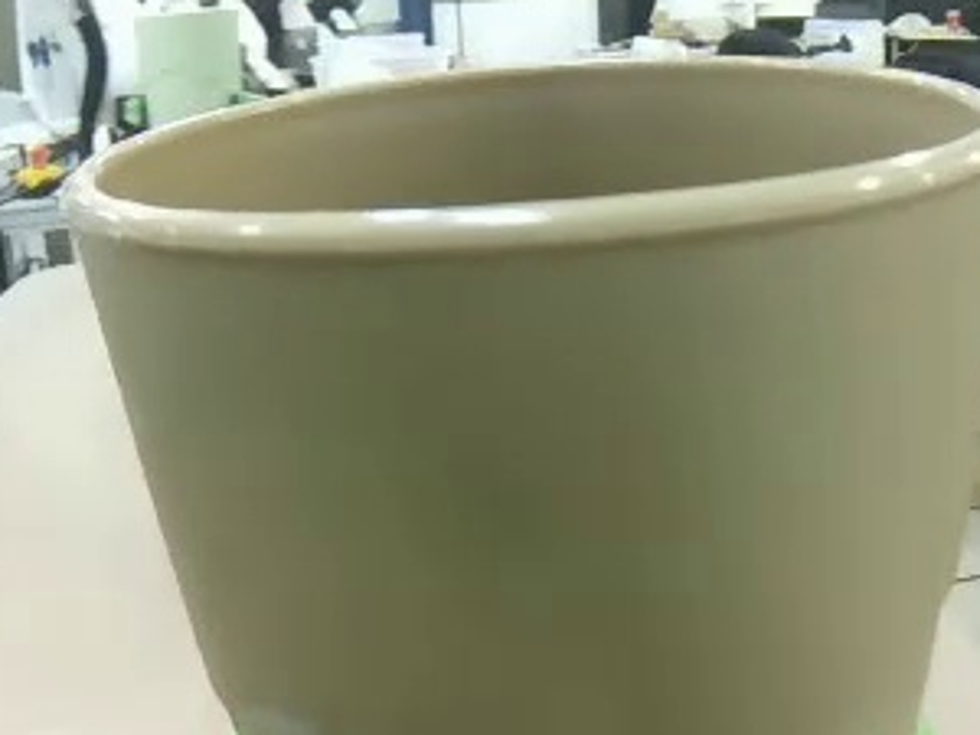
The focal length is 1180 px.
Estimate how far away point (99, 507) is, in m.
0.613
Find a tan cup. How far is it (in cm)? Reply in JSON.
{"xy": [553, 390], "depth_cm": 6.2}
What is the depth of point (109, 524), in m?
0.596
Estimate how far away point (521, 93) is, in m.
0.123
